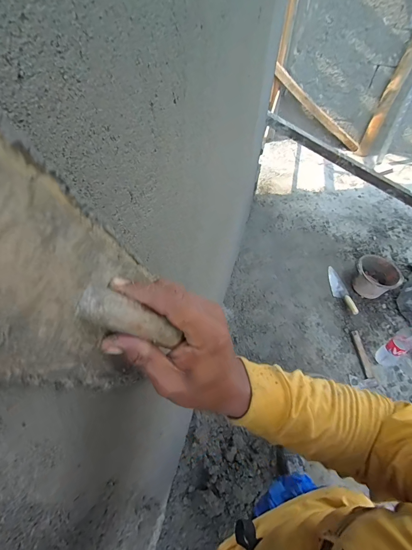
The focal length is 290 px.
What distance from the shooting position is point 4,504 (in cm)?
16.3

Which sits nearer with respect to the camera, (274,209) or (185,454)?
(185,454)

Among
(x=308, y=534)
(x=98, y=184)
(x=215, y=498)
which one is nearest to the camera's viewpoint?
(x=98, y=184)

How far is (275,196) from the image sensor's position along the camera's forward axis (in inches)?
90.33

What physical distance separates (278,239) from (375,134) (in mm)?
1323

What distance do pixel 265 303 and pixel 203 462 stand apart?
87.0cm

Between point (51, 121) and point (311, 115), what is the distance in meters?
2.790

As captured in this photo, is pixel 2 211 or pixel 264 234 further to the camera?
pixel 264 234

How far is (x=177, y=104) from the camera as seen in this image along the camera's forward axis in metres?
0.280

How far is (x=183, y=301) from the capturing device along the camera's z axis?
0.692 feet

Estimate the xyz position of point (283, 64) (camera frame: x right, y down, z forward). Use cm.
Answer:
(60.1, -162.7, 225.8)

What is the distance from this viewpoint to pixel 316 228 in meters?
2.081

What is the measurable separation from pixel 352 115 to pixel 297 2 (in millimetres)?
882

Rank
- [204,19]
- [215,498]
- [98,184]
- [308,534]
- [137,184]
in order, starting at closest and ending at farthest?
1. [98,184]
2. [137,184]
3. [204,19]
4. [308,534]
5. [215,498]

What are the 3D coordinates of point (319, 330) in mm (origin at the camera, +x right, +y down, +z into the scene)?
(628, 307, 1609)

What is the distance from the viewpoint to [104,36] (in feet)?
0.506

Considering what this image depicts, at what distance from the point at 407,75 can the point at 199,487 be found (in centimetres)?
287.5

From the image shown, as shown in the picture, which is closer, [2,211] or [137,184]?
[2,211]

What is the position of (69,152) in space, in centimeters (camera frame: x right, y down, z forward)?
(-6.9, -6.2, 14.8)

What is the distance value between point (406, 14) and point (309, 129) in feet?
2.830

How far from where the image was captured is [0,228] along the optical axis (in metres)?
0.111

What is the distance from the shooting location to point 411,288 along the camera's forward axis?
158.5 centimetres

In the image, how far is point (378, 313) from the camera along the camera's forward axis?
5.405ft
